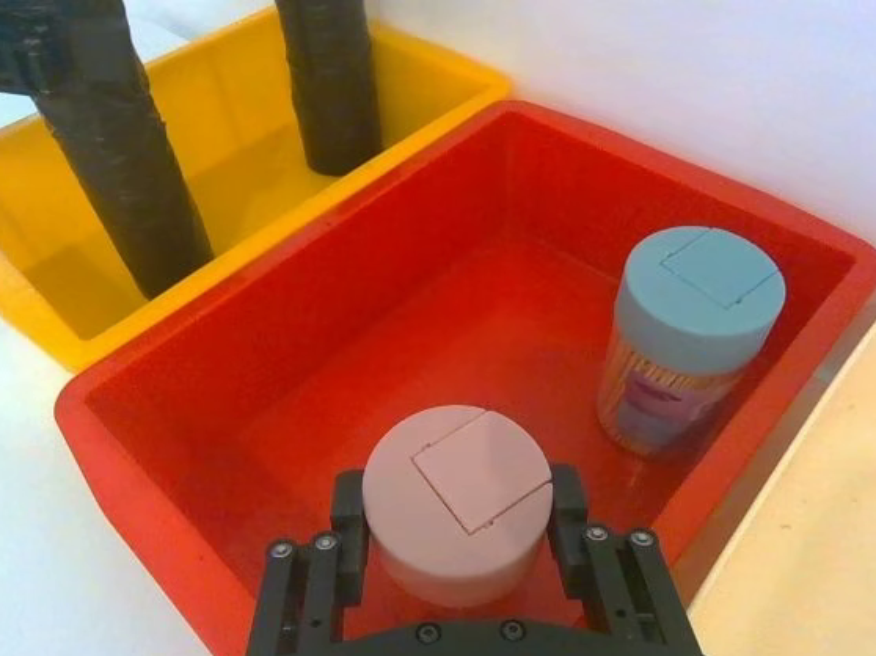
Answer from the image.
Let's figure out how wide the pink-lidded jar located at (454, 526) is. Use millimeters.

48 mm, roughly.

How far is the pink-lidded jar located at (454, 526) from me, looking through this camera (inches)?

Approximately 6.1 in.

